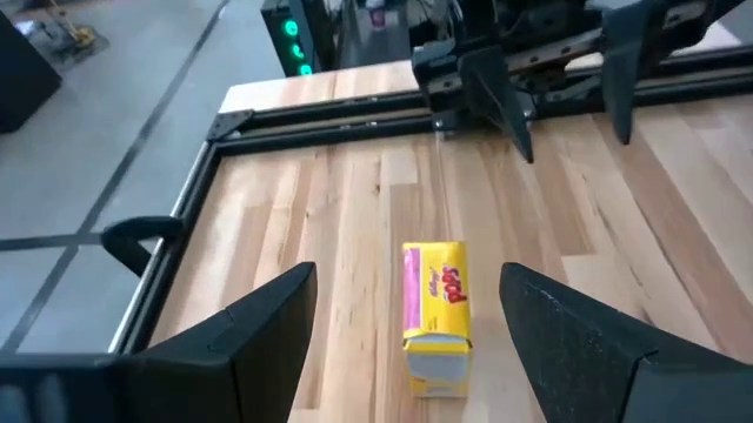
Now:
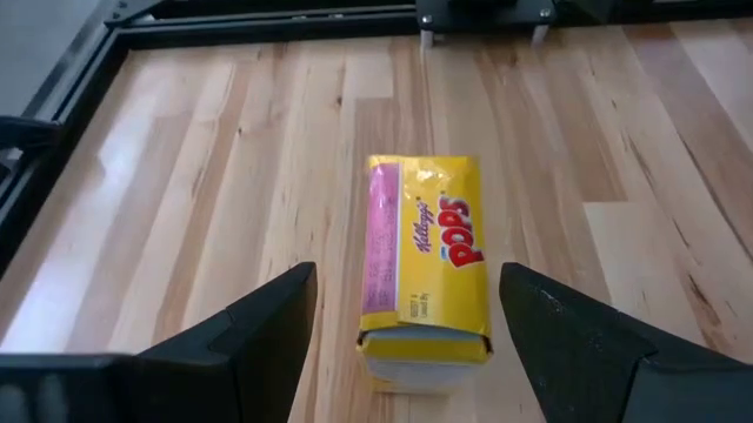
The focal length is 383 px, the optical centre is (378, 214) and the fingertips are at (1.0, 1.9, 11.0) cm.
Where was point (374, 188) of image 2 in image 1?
[407, 262]
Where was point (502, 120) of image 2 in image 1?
[500, 196]
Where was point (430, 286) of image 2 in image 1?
[438, 313]
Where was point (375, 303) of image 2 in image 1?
[410, 324]
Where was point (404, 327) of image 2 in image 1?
[426, 335]
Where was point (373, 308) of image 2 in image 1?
[409, 327]
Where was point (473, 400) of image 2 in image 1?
[485, 402]
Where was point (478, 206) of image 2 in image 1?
[464, 270]
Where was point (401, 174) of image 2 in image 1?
[421, 254]
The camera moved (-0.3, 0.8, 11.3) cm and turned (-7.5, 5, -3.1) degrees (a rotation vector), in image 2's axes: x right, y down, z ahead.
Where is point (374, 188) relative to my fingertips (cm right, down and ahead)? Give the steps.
In image 1: (407, 262)
Lens distortion: small
Corrected for the turn = (407, 262) rotated by (7.5, -5, 3.1) degrees = (372, 212)
Parallax in y = 212 - 188 = 24 px
Pixels from centre = 212 - 214 = -2 px
Depth = (focal length * move down - pixels from centre * move ahead) / parallax = (383 * 0.8 - (-2) * 11.3) / 24 = (306.4 - (-22.6)) / 24 = 329 / 24 = 13.7 cm
Right of the camera = (x - centre x) * depth / focal length = (374 - 378) * 13.7 / 383 = -0.1 cm
Down from the camera = (y - centre y) * depth / focal length = (188 - 214) * 13.7 / 383 = -0.9 cm
From the fingertips = (right, down, depth) - fingertips = (-0.1, -0.9, 13.7) - (1.0, 1.9, 11.0) = (-1.1, -2.8, 2.7) cm
If I closed now, would that point be between the fingertips? no
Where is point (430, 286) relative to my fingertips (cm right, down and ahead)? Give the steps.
In image 1: (438, 313)
Lens distortion: small
Corrected for the turn = (438, 313) rotated by (7.5, -5, 3.1) degrees = (399, 262)
Parallax in x = 399 - 430 = -31 px
Pixels from centre = 399 - 378 = 21 px
Depth = (focal length * move right - pixels from centre * move ahead) / parallax = (383 * (-0.3) - 21 * 11.3) / (-31) = (-114.9 - 237.3) / (-31) = -352.2 / (-31) = 11.4 cm
Right of the camera = (x - centre x) * depth / focal length = (430 - 378) * 11.4 / 383 = 1.5 cm
Down from the camera = (y - centre y) * depth / focal length = (286 - 214) * 11.4 / 383 = 2.1 cm
From the fingertips = (right, down, depth) - fingertips = (1.5, 2.1, 11.4) - (1.0, 1.9, 11.0) = (0.5, 0.2, 0.4) cm
If I closed now, would that point be between the fingertips? yes
